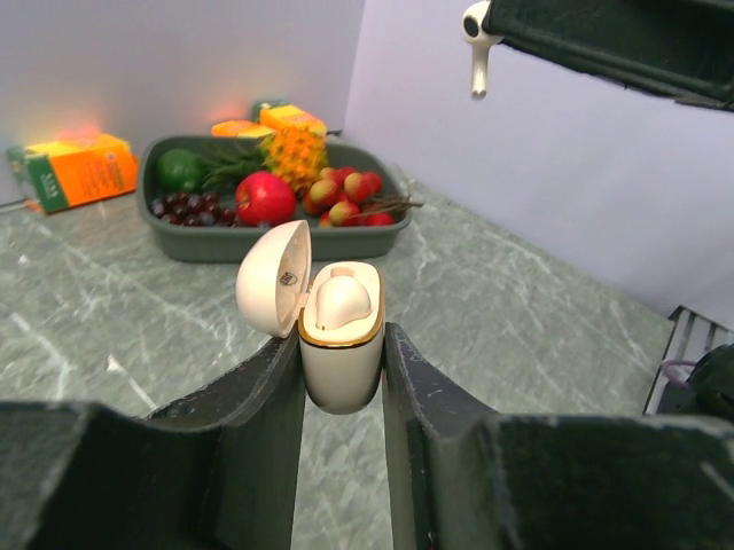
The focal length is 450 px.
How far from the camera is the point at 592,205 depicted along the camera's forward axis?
0.704 m

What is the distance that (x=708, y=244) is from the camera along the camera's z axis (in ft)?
2.059

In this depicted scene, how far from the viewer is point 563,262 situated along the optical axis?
28.50 inches

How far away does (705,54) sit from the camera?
141mm

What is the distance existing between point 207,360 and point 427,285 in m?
0.299

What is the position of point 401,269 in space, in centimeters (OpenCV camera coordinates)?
(5.1, -1.1, 62.5)

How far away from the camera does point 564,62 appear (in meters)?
0.152

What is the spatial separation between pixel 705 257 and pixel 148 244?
0.765m

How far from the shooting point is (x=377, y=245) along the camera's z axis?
0.604 m

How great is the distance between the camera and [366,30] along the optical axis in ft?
2.769

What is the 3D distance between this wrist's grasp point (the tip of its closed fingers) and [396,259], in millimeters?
494

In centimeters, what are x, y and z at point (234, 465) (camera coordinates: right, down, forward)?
(-1.9, 2.7, 6.5)

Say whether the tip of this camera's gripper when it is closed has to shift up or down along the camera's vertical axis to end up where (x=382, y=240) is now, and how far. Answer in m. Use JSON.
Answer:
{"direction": "up", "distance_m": 0.068}

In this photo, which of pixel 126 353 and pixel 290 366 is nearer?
pixel 290 366

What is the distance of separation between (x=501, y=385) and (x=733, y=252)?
0.407m

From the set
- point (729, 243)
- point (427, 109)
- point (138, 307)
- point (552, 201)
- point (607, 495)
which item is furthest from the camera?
point (427, 109)

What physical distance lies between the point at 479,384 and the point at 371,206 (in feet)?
0.927

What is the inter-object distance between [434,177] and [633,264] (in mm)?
378

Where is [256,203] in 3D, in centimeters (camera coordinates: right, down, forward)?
(-13.9, -9.5, 57.3)

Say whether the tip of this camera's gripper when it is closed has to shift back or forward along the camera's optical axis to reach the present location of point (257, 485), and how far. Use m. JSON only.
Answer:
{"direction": "back", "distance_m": 0.070}

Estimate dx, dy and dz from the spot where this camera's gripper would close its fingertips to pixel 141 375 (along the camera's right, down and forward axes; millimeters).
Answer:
(-204, 74, 269)

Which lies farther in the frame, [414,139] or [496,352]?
[414,139]

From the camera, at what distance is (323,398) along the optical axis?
0.122m

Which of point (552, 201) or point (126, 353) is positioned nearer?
point (126, 353)

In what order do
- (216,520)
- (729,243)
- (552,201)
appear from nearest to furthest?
1. (216,520)
2. (729,243)
3. (552,201)

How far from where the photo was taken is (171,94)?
681 mm

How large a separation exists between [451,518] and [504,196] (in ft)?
2.616
